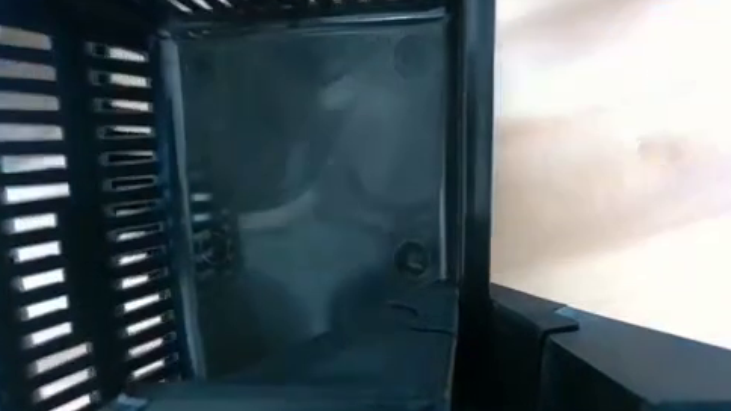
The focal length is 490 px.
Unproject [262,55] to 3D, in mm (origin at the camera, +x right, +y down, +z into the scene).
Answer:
(-35, -52, 176)

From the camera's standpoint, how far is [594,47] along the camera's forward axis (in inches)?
6.20

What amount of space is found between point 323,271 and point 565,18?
4.72 inches

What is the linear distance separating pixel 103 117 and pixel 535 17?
0.481ft

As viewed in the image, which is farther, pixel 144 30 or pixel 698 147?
pixel 144 30

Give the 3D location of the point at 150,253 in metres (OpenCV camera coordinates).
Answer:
(-0.076, 0.017, 0.182)

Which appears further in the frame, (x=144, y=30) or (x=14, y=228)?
(x=144, y=30)

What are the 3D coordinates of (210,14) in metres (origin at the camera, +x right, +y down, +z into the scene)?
(-0.052, -0.065, 0.175)

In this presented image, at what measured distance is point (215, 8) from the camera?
0.17m

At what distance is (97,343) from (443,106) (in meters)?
0.14

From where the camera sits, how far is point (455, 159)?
15.6cm

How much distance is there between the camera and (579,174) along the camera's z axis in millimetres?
163

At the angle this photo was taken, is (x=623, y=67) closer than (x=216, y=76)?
Yes

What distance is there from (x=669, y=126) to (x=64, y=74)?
19.2 centimetres

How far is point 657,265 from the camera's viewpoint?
15.8 cm

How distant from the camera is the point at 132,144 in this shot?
177mm

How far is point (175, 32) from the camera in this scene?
183 mm

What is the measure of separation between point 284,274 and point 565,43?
12.7 centimetres

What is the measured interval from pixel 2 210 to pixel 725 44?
0.22 m

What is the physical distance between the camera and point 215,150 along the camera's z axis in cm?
18.4

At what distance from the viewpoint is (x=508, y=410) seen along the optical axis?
0.219 ft
